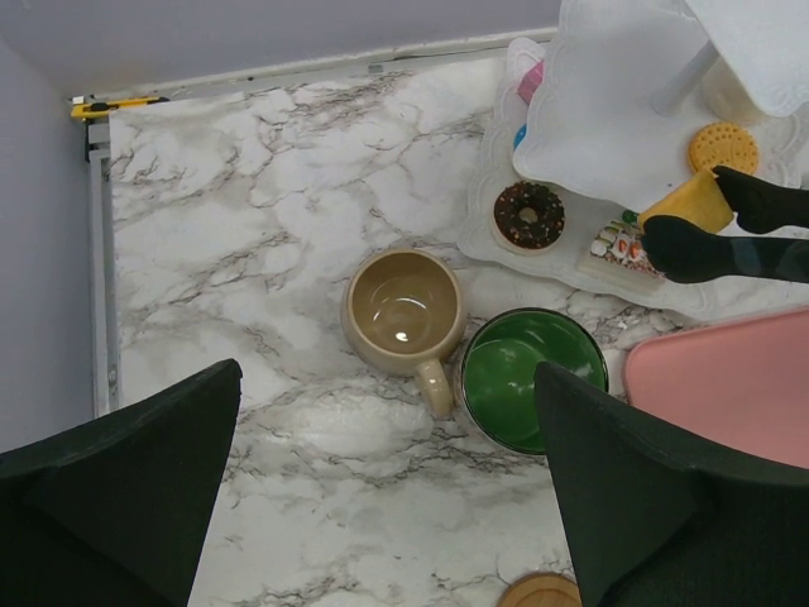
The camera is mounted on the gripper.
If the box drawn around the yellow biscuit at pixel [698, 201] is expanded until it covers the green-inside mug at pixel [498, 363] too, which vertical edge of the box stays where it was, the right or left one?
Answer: right
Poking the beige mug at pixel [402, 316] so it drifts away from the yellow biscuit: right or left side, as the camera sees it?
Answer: right
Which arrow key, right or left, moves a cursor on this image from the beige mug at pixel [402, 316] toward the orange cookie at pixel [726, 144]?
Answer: right
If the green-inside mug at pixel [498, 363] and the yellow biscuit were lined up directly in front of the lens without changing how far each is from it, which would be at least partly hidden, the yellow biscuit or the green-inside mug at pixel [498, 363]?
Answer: the green-inside mug
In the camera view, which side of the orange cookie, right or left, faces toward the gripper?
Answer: left
